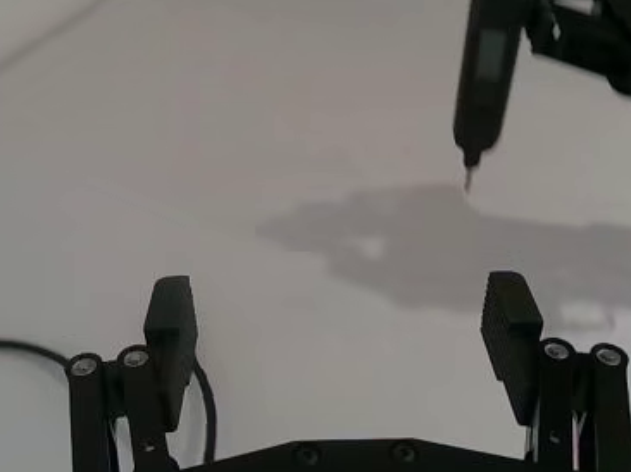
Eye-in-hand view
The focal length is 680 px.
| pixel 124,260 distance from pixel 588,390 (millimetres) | 300 |
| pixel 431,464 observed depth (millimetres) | 111 |
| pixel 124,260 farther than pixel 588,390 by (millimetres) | 248 |
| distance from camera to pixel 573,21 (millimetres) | 274 |
